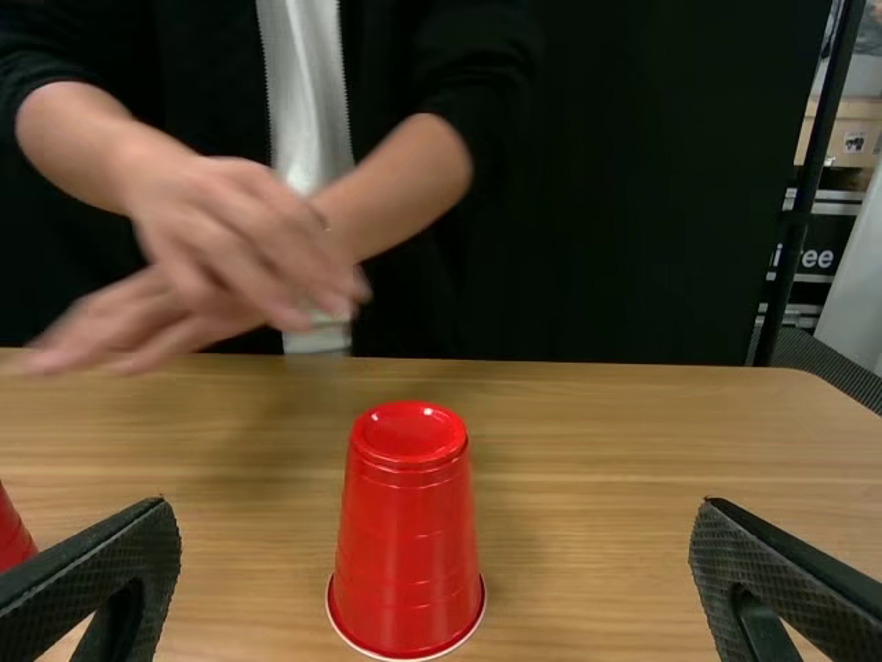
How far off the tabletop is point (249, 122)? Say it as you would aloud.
Twenty-six centimetres.

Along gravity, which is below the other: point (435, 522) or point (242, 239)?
Point (435, 522).

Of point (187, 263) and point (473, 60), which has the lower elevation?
Point (187, 263).

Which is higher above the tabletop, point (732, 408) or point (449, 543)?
Point (449, 543).

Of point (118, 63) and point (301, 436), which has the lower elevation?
Point (301, 436).

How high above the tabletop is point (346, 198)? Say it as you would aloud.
Twenty-one centimetres.

